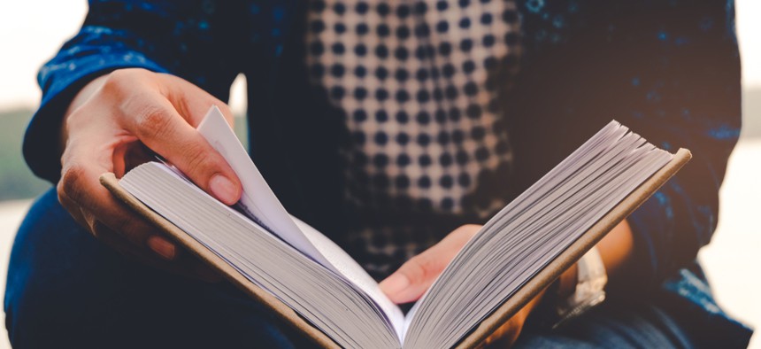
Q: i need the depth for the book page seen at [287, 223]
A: Depth: 40.4 cm.
